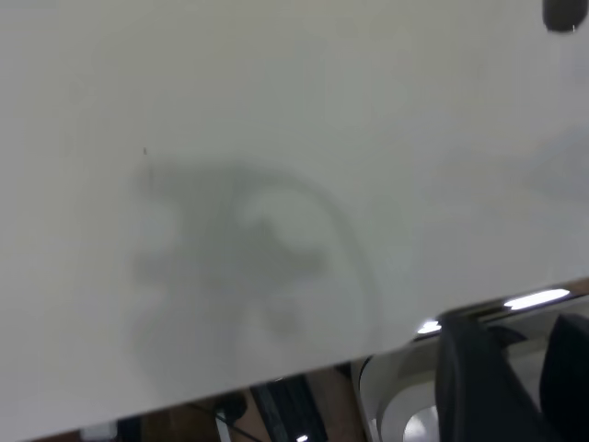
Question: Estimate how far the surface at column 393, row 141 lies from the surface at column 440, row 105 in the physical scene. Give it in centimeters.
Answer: 5.3 cm

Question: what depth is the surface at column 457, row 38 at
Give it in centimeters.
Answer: 51.1 cm

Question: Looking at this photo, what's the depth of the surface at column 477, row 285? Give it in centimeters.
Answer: 53.0 cm

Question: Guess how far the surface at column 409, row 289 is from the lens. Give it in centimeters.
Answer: 52.7 cm

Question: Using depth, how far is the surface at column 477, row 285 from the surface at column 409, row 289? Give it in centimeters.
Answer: 6.3 cm

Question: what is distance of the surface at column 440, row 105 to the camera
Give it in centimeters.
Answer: 51.5 cm

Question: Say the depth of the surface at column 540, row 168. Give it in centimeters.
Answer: 52.5 cm

